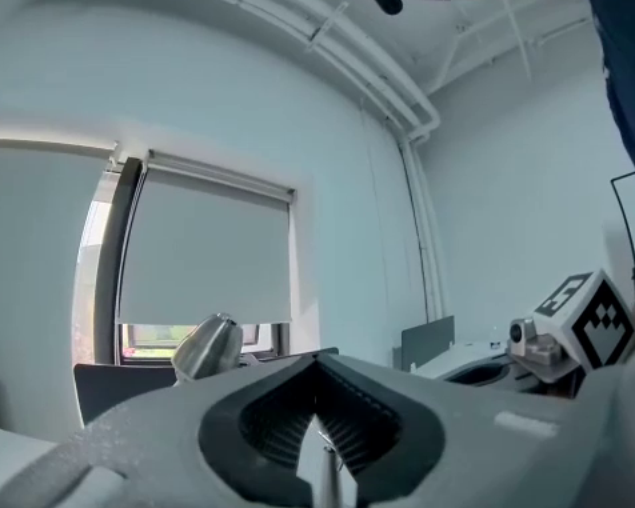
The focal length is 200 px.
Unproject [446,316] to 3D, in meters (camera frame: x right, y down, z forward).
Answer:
(1.045, 0.509, 1.425)

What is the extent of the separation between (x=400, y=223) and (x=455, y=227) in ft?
1.957

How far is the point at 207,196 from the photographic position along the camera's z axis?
0.814 metres

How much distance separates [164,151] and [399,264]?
1.445 m

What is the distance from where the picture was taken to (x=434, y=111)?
5.000 feet

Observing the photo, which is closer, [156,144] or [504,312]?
[156,144]

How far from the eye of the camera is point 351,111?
1478 millimetres

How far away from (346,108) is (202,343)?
6.028 feet

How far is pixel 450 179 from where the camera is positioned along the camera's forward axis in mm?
1639

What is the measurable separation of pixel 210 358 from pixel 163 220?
2.550 feet

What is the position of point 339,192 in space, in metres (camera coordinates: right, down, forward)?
(0.121, -0.341, 1.085)

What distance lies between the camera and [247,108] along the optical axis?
844mm

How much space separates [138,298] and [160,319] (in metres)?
0.112

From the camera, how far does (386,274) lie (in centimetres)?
117.5

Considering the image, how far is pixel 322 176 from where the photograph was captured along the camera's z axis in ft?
3.402

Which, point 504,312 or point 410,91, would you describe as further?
point 410,91

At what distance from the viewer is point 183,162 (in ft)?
2.458

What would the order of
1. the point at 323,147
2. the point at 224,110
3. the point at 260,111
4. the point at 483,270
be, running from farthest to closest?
the point at 483,270 → the point at 323,147 → the point at 260,111 → the point at 224,110

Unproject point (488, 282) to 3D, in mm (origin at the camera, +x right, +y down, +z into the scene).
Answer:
(1359, 218, 1297)

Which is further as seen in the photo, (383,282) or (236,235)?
(383,282)

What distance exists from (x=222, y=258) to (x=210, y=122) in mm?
587

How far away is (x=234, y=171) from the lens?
88.8 cm

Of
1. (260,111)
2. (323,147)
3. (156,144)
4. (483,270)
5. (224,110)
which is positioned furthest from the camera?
(483,270)
